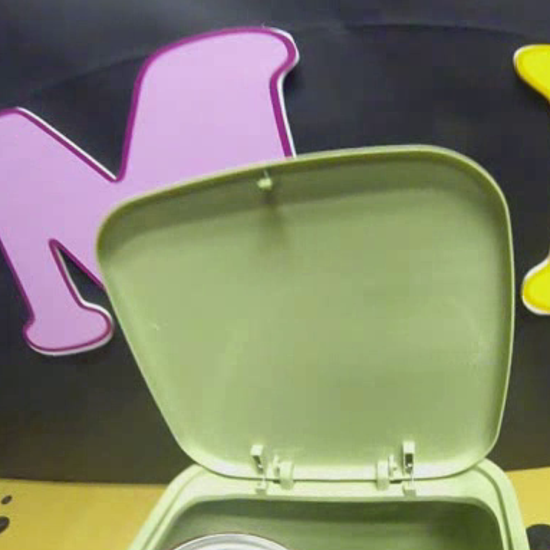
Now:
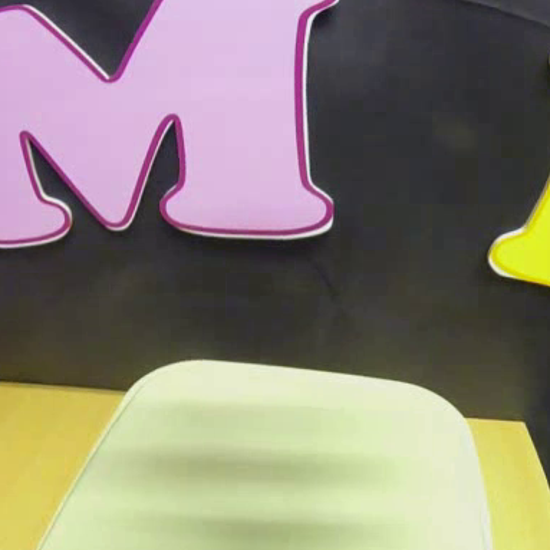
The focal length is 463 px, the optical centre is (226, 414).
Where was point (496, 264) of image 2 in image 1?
[532, 304]
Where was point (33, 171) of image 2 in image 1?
[68, 278]
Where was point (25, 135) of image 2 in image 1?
[53, 243]
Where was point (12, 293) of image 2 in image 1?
[72, 396]
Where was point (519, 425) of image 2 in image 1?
out of view
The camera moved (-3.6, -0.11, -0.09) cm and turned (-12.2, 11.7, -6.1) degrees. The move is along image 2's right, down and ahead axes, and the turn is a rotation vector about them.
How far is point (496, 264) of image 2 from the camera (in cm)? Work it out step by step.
In image 1: (532, 304)
Lens distortion: too large to triangulate
Depth ≈ 34.9 cm
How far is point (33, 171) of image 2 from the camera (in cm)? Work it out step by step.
In image 1: (68, 278)
Lens distortion: too large to triangulate
Depth ≈ 33.3 cm
